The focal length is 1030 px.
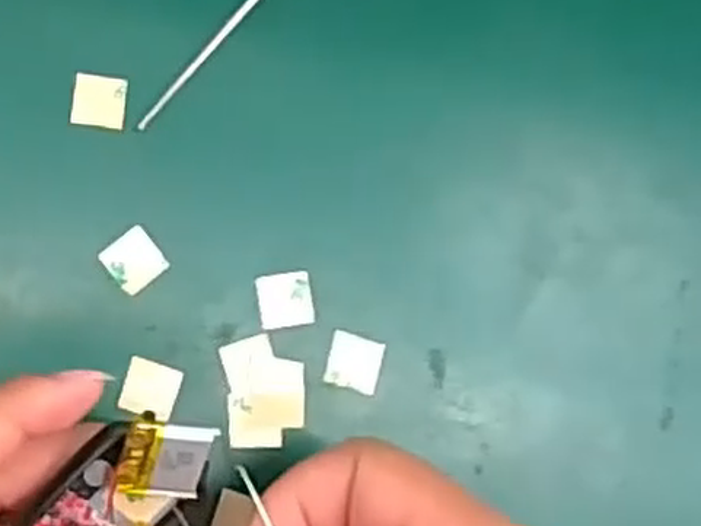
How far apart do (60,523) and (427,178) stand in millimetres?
151

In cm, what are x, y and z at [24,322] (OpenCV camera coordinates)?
(-9.3, 1.7, 28.1)

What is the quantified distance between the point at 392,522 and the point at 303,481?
0.080 feet

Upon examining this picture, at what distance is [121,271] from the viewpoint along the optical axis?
29.1 centimetres

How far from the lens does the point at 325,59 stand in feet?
1.031

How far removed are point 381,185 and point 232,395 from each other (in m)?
0.078

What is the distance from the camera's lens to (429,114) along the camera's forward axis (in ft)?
1.068

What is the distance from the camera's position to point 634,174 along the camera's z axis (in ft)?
1.149

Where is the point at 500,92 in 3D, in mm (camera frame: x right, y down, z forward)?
(43, -53, 335)

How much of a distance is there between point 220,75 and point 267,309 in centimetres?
7.1

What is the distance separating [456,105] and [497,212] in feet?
0.114

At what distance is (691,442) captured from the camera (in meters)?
0.343

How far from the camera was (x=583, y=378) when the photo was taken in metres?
0.335

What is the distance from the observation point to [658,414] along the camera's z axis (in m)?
0.341

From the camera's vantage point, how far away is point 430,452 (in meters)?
0.315

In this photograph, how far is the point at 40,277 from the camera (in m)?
0.284

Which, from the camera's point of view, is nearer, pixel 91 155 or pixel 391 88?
pixel 91 155

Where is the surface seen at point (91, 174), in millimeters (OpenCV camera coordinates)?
(-76, -26, 291)

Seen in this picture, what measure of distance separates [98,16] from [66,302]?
3.38 inches
